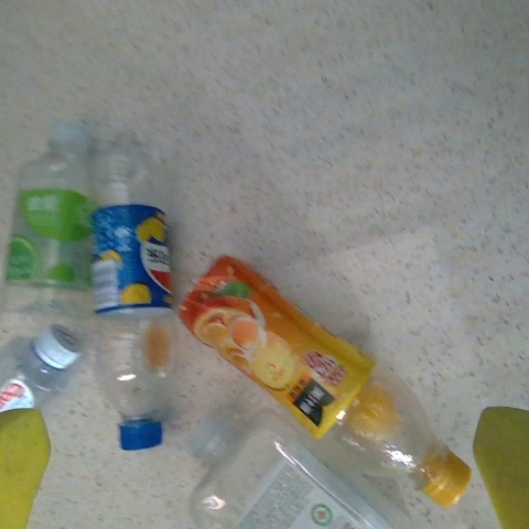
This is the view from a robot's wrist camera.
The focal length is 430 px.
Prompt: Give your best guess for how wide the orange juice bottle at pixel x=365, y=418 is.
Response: About 0.056 metres.

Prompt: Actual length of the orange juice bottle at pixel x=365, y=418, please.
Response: About 0.199 metres.

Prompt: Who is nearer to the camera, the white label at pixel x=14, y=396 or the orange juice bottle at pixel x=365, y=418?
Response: The orange juice bottle.

